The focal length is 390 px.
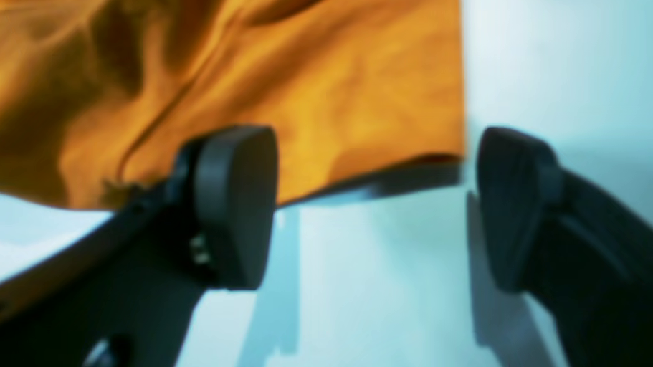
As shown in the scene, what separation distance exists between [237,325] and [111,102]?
0.105 metres

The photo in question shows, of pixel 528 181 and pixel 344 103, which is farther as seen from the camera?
pixel 344 103

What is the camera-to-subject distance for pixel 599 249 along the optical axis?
0.192 feet

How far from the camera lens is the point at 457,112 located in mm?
138

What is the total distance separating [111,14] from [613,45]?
19.1 cm

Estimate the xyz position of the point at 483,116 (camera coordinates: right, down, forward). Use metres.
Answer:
(0.057, -0.024, 0.136)

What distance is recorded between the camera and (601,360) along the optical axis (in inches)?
2.40

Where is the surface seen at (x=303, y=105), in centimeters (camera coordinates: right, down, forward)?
(-0.8, -3.0, 15.3)

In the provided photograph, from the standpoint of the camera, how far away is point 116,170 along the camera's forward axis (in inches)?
6.60

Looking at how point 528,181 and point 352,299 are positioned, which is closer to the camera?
point 528,181

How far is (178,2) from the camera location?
166 millimetres

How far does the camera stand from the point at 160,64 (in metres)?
0.169

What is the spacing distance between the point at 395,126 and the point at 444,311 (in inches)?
2.68

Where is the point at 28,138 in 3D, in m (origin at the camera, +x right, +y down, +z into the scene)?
(-0.121, -0.019, 0.175)

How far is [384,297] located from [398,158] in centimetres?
5.0

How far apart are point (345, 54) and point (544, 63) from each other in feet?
0.239

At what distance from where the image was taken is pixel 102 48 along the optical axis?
168 mm

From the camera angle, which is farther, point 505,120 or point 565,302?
point 505,120

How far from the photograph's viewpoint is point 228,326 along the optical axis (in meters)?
0.154

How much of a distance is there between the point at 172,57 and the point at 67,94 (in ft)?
0.148

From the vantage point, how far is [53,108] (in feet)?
0.568
